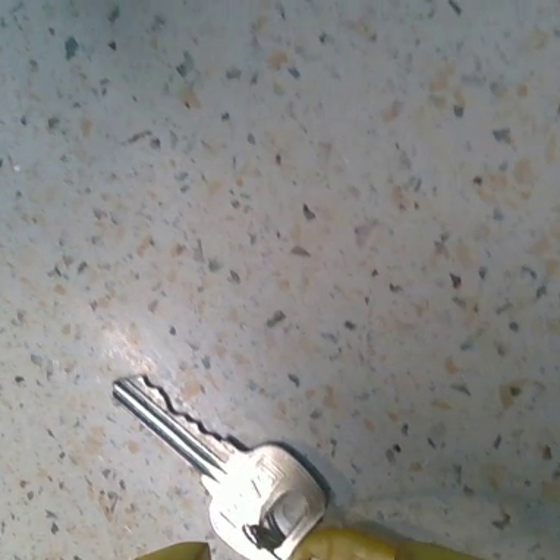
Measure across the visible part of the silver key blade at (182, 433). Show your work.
True size ≈ 2.9 cm
Opposite edges: (127, 378), (222, 472)
Size in the image = √((222 − 127)² + (472 − 378)²) = 134 px
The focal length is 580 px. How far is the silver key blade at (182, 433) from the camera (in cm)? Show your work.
Distance = focal length × true size / size in the image = 580 × 2.9 / 134 = 12.6 cm
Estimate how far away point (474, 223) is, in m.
0.10
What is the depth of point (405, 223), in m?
0.11
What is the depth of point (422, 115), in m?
0.10
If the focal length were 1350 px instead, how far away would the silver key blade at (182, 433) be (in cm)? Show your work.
Distance = focal length × true size / size in the image = 1350 × 2.9 / 134 = 29.2 cm
